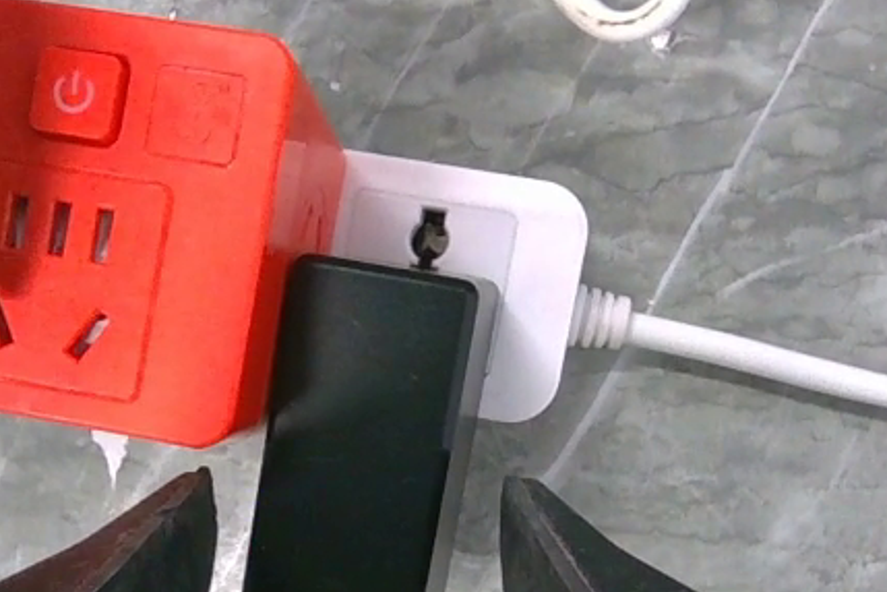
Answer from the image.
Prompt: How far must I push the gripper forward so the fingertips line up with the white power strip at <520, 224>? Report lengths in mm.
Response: Around 57 millimetres

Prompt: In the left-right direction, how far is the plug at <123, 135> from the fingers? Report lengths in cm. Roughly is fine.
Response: 3 centimetres left

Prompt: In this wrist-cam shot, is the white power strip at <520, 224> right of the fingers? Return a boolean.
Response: True

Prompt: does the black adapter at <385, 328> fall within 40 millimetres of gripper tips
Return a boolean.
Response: True

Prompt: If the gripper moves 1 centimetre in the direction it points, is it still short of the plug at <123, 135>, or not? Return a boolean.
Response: True

